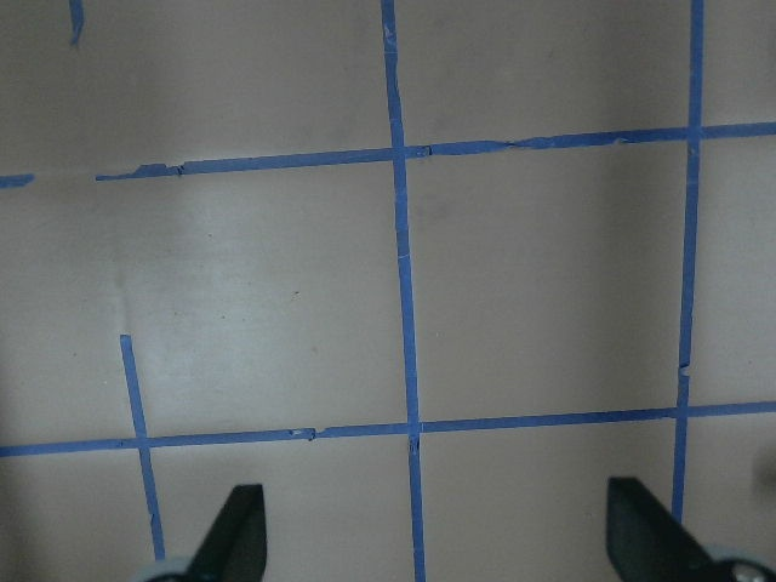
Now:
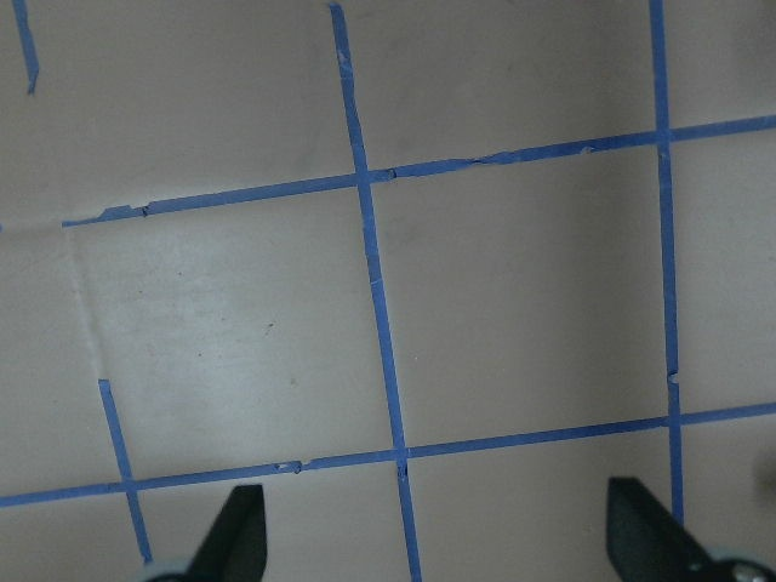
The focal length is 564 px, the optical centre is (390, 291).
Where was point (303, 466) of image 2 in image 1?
[317, 433]
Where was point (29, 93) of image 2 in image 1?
[72, 44]
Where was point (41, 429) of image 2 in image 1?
[59, 381]
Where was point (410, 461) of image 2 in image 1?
[422, 435]
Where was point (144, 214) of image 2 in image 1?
[179, 173]
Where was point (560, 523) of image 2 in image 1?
[564, 505]
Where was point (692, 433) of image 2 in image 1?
[698, 426]
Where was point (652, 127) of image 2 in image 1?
[685, 124]
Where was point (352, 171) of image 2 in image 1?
[388, 145]
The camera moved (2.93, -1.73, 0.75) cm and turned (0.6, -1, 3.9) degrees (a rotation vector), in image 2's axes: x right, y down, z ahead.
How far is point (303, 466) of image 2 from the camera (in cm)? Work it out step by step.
Match in image 1: (317, 433)
Lens distortion: small
Corrected for the turn = (317, 433) rotated by (-0.6, 1, -3.9) degrees = (337, 443)
Disparity in x = 337 - 303 = 34 px
Pixels from centre = 337 - 390 = -53 px
Depth = (focal length * move right - pixels from centre * move ahead) / disparity = (564 * 2.93 - (-53) * 0.75) / 34 = (1652.52 - (-39.75)) / 34 = 1692.27 / 34 = 49.8 cm
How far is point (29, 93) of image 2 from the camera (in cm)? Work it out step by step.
Match in image 1: (72, 44)
Lens distortion: small
Corrected for the turn = (72, 44) rotated by (-0.6, 1, -3.9) degrees = (71, 75)
Disparity in x = 71 - 29 = 42 px
Pixels from centre = 71 - 390 = -319 px
Depth = (focal length * move right - pixels from centre * move ahead) / disparity = (564 * 2.93 - (-319) * 0.75) / 42 = (1652.52 - (-239.25)) / 42 = 1891.77 / 42 = 45.0 cm
